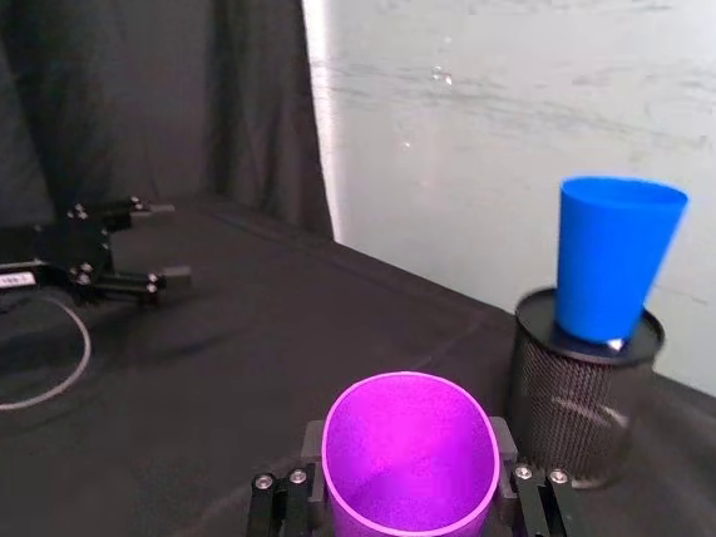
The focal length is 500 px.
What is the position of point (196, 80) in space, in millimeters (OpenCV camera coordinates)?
(-270, -314, 834)

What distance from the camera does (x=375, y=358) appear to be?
0.43 m

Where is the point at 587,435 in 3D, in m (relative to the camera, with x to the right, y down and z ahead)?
(0.133, 0.097, 0.280)

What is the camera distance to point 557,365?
0.27m

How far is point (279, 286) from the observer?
21.62 inches

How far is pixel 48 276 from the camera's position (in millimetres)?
344

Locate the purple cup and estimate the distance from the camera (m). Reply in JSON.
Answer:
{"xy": [409, 458], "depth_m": 0.171}

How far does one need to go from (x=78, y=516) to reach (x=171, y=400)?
10.3cm

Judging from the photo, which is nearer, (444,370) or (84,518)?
(84,518)

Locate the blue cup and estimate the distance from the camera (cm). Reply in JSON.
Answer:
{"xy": [612, 257], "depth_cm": 24.7}

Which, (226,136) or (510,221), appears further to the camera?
(226,136)

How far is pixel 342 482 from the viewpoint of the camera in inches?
6.43

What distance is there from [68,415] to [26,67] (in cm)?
56.6

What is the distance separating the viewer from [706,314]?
0.59 m

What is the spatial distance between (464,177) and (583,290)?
574 millimetres

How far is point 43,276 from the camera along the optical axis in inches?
13.52

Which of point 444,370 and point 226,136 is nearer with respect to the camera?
point 444,370

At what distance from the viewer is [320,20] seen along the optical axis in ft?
3.10

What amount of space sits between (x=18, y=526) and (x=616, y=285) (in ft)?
1.17
